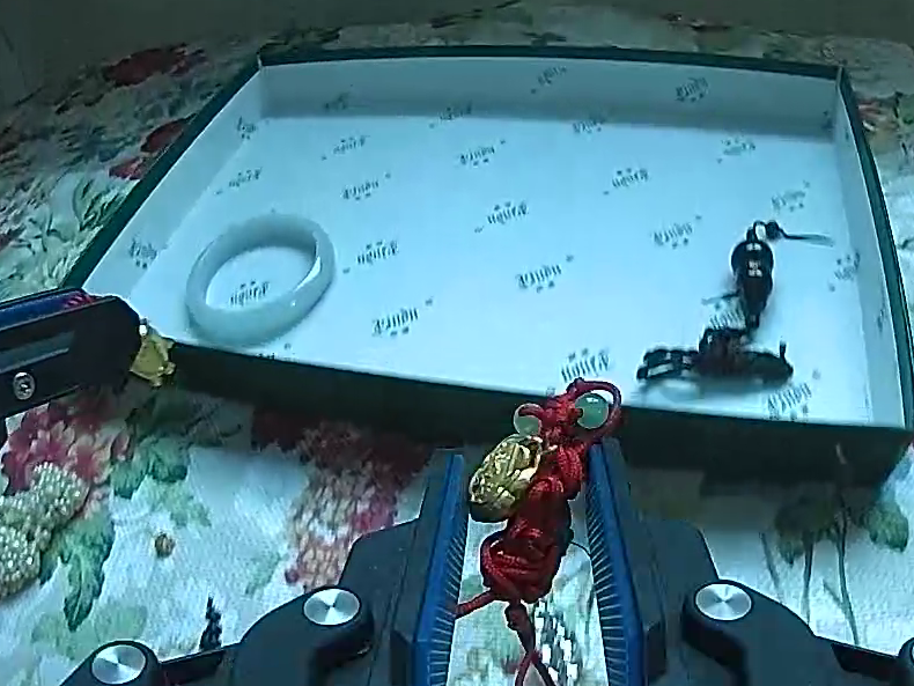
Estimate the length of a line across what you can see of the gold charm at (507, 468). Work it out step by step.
Physical span ≈ 1.7 cm
Opposite edges: (477, 520), (527, 436)
Span in the image = sqrt((527 - 477)^2 + (520 - 436)^2) = 98 px
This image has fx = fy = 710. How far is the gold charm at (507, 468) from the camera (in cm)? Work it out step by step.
Depth = focal length * physical span / span in the image = 710 * 1.7 / 98 = 12.3 cm
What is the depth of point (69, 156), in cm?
43.7
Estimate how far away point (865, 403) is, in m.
0.23
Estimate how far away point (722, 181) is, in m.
0.32
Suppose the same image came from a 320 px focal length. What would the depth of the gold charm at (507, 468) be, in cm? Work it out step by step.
Depth = focal length * physical span / span in the image = 320 * 1.7 / 98 = 5.6 cm
